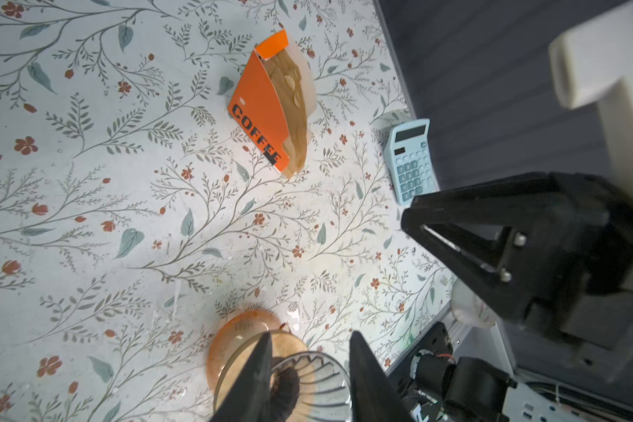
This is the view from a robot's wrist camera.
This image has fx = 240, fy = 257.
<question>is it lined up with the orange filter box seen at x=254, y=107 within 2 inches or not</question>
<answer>no</answer>
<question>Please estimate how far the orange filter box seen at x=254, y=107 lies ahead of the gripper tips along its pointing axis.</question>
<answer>10.1 inches</answer>
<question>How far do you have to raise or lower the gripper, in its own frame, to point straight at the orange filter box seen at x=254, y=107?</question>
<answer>2.4 inches up</answer>
